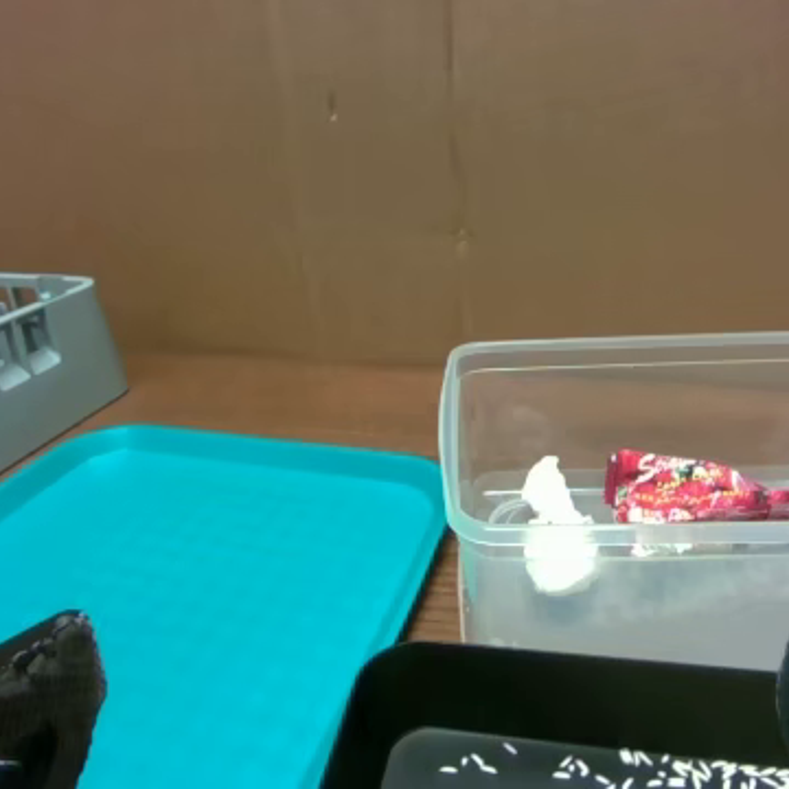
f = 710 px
1. If the gripper moves 100 mm in the direction it points, is it still short of the teal tray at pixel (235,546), or not? Write 1 for yes and 0 for no.
1
2. L/R offset to the teal tray from the tips in mm? Digits only. Use signs: + is left.
121
